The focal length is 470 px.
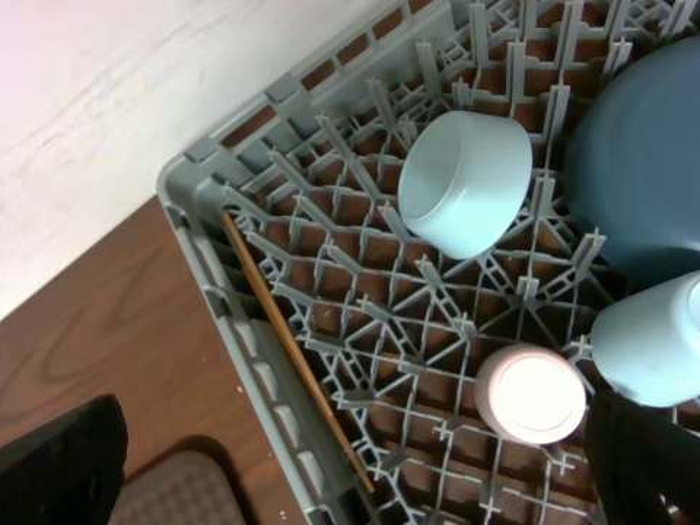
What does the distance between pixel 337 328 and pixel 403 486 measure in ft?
0.477

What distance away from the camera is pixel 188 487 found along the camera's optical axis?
1.497 ft

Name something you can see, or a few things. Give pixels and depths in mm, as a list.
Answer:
- chopstick [298,363]: 431 mm
- light-blue bowl [467,184]: 326 mm
- grey rack [232,277]: 450 mm

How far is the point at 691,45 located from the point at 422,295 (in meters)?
0.267

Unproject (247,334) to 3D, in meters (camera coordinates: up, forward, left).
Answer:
(-0.061, 0.402, 0.087)

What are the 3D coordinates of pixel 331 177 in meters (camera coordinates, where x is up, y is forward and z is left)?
(0.088, 0.487, 0.019)

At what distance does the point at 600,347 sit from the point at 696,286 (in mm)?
83

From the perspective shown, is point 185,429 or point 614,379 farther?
point 185,429

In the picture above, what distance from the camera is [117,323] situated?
1.766 feet

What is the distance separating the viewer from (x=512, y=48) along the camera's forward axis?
1.252 feet

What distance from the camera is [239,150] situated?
468mm

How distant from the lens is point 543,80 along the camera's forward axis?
17.39 inches

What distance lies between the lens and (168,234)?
0.549 m

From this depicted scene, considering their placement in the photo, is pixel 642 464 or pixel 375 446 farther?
pixel 375 446

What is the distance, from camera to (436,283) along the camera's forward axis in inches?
16.24

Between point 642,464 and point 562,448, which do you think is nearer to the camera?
point 642,464

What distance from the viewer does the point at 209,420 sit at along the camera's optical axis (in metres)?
0.473

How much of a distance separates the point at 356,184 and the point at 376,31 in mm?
142
